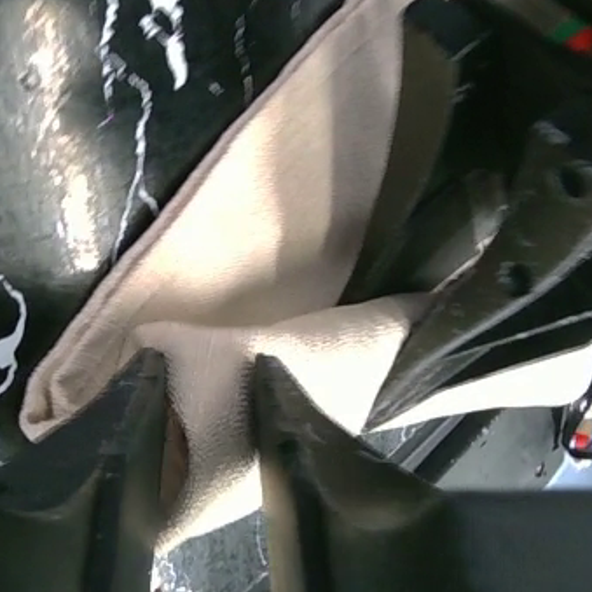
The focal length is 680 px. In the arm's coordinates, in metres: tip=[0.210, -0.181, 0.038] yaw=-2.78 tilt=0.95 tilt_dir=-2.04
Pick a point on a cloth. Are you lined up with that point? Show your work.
Cloth: at (238, 273)
Going straight down, the gripper lands at: (213, 368)
Offset right in the image ≈ 0.036 m
Offset up in the image ≈ 0.010 m
Image right, in the arm's axes = (cos(yaw), sin(yaw)) = (cos(-2.78), sin(-2.78)) = (-0.935, -0.354)
Image up, in the arm's axes = (-sin(yaw), cos(yaw)) = (0.354, -0.935)
Move = offset right × image right + offset up × image up = 0.036 × (-0.935, -0.354) + 0.010 × (0.354, -0.935) = (-0.030, -0.022) m
Target = tip + move = (0.210, -0.181) + (-0.030, -0.022) = (0.180, -0.203) m
Length of the move = √((-0.030)² + (-0.022)²) = 0.037 m
Lined up (within 0.02 m)? 0.037 ≥ 0.02, so no
